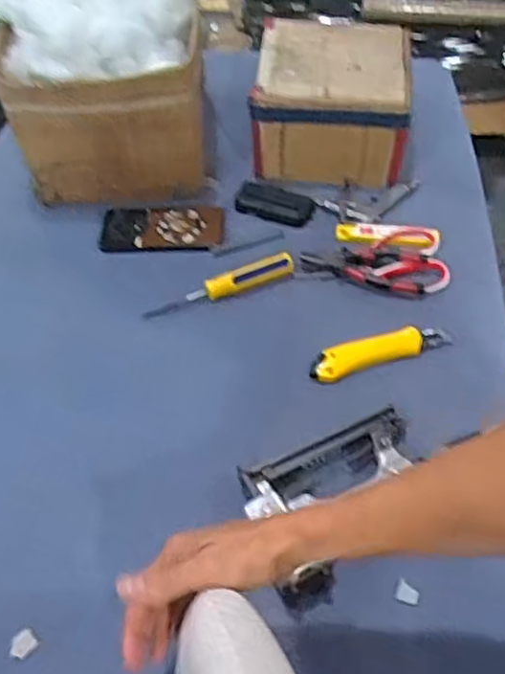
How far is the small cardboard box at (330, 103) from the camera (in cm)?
94.2
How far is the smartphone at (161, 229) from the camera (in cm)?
87.0
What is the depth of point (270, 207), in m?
0.88
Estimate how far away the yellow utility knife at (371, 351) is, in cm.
73.9
